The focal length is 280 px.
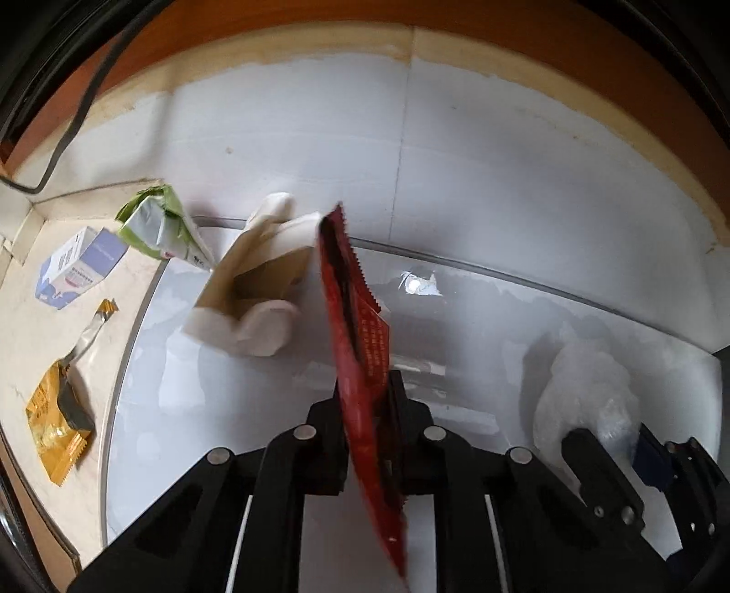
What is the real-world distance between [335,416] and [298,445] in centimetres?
2.0

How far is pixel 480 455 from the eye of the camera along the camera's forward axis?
72 mm

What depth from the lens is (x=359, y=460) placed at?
7.5cm

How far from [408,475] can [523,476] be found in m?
0.032

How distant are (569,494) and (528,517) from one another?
0.015 metres

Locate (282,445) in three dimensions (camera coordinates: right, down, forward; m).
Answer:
(-0.023, 0.039, 0.071)

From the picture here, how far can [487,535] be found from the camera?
40 mm

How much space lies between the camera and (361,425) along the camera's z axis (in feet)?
0.255

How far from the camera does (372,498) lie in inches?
2.75

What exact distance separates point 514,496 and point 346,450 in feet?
0.167

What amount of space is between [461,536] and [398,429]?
4.2 centimetres

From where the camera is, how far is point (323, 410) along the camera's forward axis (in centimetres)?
9.1

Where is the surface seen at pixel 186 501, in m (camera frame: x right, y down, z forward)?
(-0.045, 0.049, 0.049)

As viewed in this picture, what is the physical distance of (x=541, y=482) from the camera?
5.3 centimetres

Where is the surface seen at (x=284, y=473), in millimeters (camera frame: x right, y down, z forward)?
(-20, 41, 60)

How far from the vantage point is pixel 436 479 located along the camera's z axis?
0.213 feet

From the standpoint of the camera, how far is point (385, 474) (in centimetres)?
7.5
